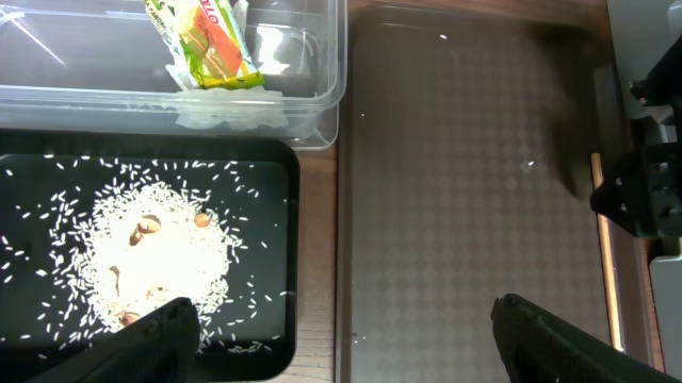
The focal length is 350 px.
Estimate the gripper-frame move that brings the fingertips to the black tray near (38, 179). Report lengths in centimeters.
26.0 centimeters to the left, 4.7 centimeters down, 19.6 centimeters forward
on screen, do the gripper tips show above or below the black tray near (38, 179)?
Below
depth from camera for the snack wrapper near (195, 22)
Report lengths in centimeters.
25.0 centimeters
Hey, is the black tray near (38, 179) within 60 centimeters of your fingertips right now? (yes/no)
Yes
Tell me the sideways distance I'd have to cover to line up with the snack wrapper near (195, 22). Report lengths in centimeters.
10.8 centimeters to the left
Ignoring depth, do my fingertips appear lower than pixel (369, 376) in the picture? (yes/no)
No
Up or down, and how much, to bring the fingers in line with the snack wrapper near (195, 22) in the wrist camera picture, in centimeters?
7.3 centimeters up
